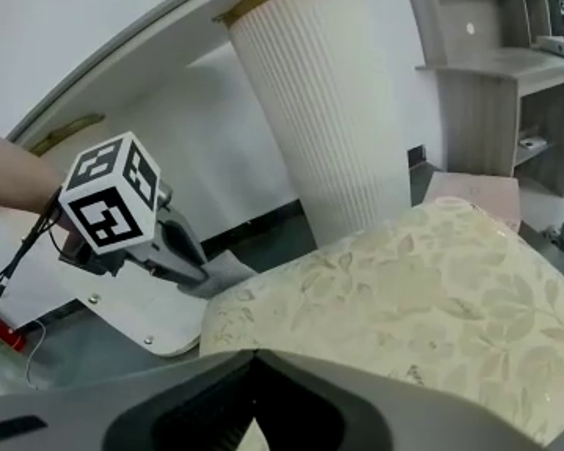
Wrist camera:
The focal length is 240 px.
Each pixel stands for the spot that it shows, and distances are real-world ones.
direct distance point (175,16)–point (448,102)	106.6 centimetres
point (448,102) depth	84.4 centimetres
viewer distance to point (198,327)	73.0 centimetres
